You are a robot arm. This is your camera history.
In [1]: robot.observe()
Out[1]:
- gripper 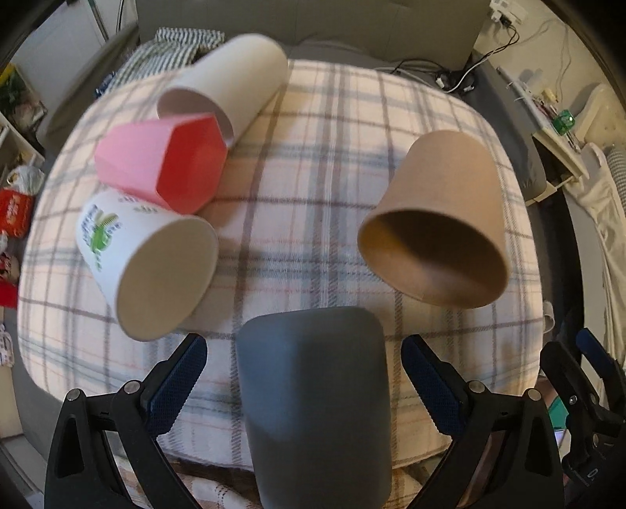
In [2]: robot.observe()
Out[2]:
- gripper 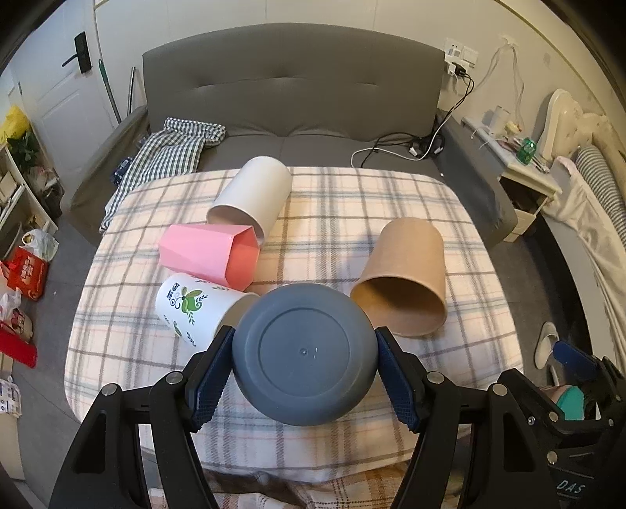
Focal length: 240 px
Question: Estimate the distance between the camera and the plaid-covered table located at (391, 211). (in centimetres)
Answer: 32.2 centimeters

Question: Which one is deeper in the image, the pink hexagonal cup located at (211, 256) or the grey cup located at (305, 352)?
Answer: the pink hexagonal cup

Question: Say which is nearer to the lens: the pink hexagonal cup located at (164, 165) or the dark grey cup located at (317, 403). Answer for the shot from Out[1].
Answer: the dark grey cup

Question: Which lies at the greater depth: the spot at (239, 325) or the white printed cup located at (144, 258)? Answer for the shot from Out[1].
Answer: the spot at (239, 325)

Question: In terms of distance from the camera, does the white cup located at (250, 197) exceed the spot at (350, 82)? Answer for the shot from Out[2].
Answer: nope

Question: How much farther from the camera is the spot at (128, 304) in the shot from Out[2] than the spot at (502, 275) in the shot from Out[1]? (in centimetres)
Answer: 14.2 centimeters

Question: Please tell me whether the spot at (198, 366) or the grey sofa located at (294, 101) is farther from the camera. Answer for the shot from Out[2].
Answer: the grey sofa located at (294, 101)

